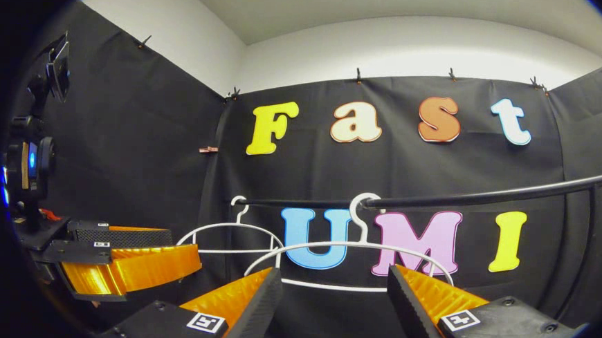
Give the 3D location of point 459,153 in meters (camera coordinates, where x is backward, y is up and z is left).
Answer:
(-0.719, 0.069, -0.625)

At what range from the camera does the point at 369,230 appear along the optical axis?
0.771m

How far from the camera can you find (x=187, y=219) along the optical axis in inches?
37.97

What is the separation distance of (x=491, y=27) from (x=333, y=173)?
6.343ft

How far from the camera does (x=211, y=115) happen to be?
1209 mm

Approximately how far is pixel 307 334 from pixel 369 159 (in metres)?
0.907

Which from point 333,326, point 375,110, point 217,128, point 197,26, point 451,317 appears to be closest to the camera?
point 451,317

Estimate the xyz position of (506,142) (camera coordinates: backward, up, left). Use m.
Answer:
(-0.636, 0.129, -0.861)

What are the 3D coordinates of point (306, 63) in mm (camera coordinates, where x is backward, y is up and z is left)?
(-1546, 922, -16)

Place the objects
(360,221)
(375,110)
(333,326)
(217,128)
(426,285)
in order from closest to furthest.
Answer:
1. (426,285)
2. (360,221)
3. (333,326)
4. (375,110)
5. (217,128)

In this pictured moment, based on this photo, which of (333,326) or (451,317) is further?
(333,326)

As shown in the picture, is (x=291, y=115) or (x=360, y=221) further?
(x=291, y=115)

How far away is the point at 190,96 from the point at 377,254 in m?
1.319

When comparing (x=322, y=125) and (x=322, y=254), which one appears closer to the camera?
(x=322, y=254)

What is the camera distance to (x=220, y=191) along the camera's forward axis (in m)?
1.074

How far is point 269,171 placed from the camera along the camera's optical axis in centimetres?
101.9

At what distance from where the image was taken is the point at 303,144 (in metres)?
0.995

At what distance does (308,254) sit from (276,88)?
0.970m

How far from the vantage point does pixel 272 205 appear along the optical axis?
50.1cm

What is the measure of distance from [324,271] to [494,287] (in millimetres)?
694

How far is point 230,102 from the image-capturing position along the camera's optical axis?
1.283 metres

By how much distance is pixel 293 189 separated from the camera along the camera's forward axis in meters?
0.951

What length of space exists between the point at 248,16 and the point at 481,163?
241.3cm
